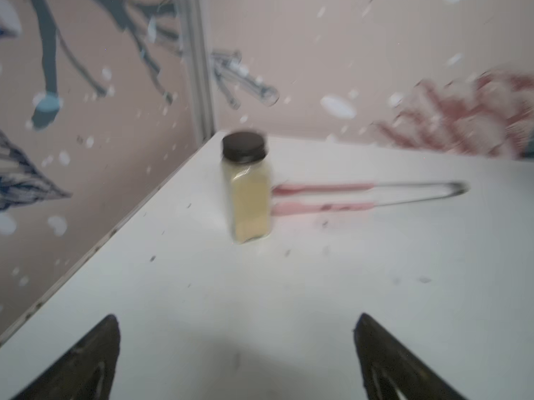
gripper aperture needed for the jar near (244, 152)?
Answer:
0.042 m.
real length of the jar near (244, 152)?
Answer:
0.109 m.
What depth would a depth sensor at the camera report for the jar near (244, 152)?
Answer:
0.219 m.
